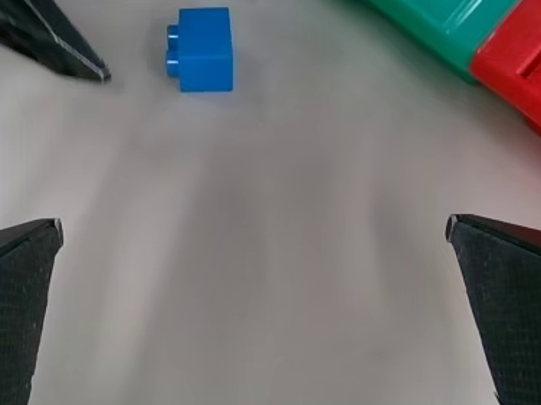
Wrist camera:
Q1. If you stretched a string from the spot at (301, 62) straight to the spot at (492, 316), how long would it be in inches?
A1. 6.1 in.

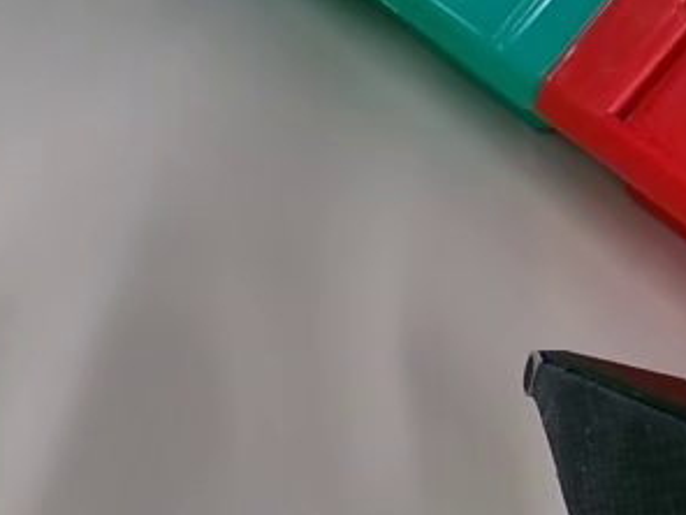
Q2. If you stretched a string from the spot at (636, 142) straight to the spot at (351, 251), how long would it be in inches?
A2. 2.2 in.

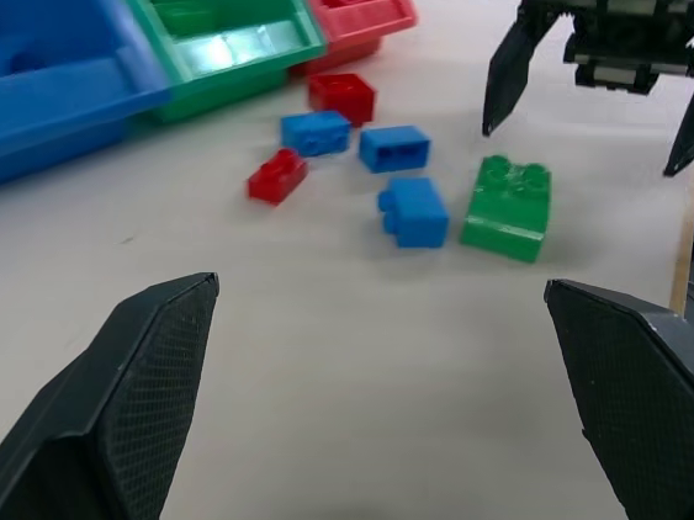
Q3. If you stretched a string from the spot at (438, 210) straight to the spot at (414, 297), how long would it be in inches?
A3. 1.6 in.

